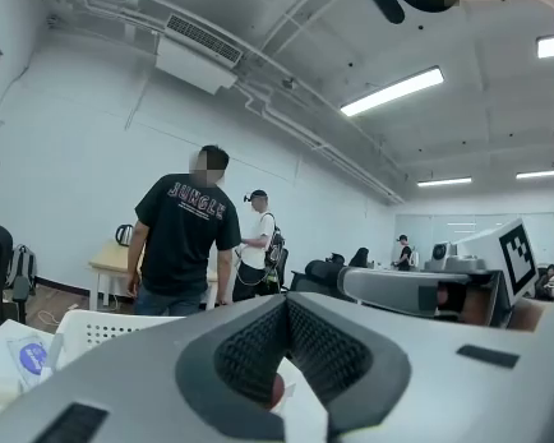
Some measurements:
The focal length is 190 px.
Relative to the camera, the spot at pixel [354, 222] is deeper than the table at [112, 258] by 3.20 metres.
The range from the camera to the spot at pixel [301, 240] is 3.52 metres.
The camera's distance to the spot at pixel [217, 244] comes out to 1.06 metres.
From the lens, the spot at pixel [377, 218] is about 5.12 metres away.
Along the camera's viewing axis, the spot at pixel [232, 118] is 2.64 metres out.
